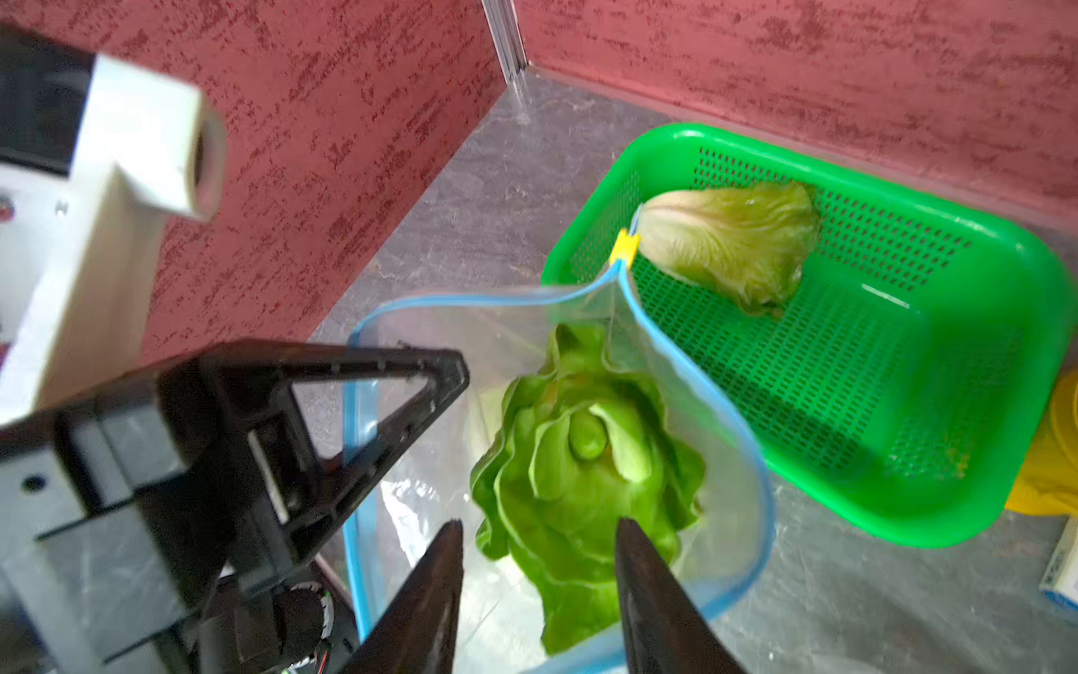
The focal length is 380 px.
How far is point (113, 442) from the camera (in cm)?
7.4
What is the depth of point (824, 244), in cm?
39.9
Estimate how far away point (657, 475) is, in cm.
16.7
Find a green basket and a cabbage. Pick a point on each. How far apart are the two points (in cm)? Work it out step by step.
Green basket: pixel (889, 391), depth ≈ 36.4 cm
Cabbage: pixel (731, 240), depth ≈ 36.2 cm
Gap across the image ≈ 20.5 cm
Depth gap = 36.4 − 36.2 = 0.2 cm
Straight-line distance = √(gap across the image² + depth gap²) = √(20.5² + 0.2²) = 20.5 cm
